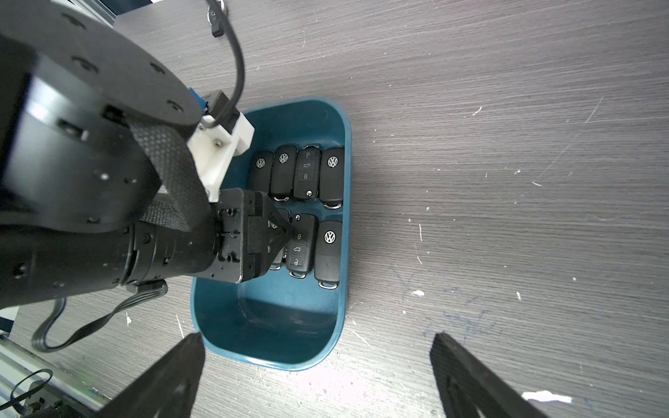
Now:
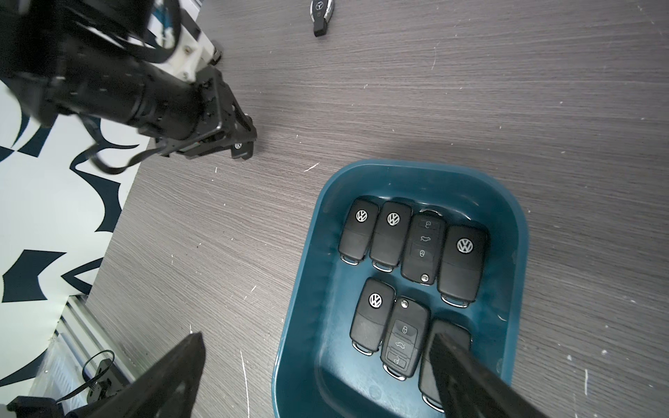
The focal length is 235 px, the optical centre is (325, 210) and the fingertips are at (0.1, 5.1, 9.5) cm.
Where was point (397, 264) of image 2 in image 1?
[291, 191]
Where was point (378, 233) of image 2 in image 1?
[275, 171]
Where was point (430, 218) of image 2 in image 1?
[309, 150]
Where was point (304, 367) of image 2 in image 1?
[226, 301]
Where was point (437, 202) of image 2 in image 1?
[313, 139]
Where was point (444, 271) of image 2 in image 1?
[322, 184]
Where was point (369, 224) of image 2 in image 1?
[268, 168]
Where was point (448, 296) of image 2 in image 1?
[327, 202]
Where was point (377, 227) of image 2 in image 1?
[273, 168]
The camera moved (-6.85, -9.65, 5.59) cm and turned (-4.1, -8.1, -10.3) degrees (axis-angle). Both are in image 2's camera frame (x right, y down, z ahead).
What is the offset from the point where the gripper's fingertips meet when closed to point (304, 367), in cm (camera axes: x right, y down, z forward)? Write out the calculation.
In image 1: (226, 301)
Lens distortion: small
With the camera's turn undone = (226, 301) rotated by (4.1, 8.1, 10.3) degrees = (253, 263)
Disparity in y = 263 - 367 = -104 px
Pixels from centre = 263 - 210 = 53 px
Depth = (focal length * move down - pixels from centre * move ahead) / disparity = (235 * (-9.65) - 53 * 5.59) / (-104) = (-2267.75 - 296.27) / (-104) = -2564.02 / (-104) = 24.7 cm
Right of the camera: about -2.2 cm
Down from the camera: about 15.5 cm
Offset = (right, down, depth) - fingertips = (-2.2, 15.5, 24.7) - (0.1, 5.1, 9.5) = (-2.3, 10.4, 15.2) cm
Between the fingers? no
